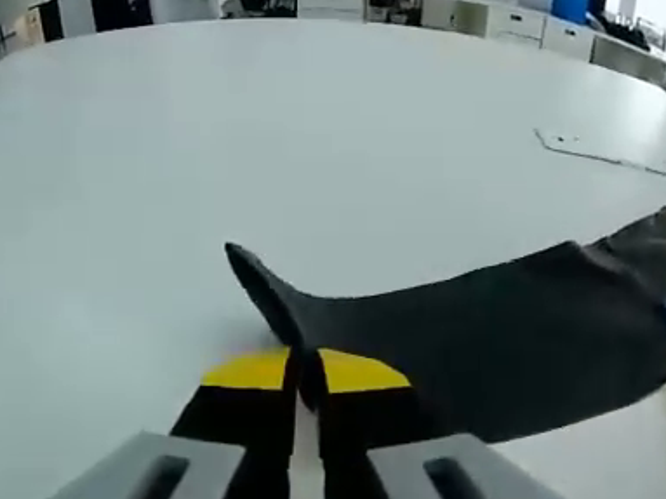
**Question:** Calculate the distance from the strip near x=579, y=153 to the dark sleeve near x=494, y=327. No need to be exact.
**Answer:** It's about 317 millimetres.

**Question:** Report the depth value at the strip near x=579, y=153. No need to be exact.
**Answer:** The camera is 378 millimetres from the strip near x=579, y=153.

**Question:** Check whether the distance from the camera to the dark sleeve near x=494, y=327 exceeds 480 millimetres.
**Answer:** No.

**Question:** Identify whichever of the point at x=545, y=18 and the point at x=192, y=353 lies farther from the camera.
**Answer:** That would be the point at x=545, y=18.

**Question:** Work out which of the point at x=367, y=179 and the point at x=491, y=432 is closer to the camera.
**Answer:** The closer one is the point at x=491, y=432.

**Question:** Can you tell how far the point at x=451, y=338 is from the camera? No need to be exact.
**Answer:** That's 206 millimetres.

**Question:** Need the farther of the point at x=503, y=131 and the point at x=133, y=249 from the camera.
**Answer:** That would be the point at x=503, y=131.

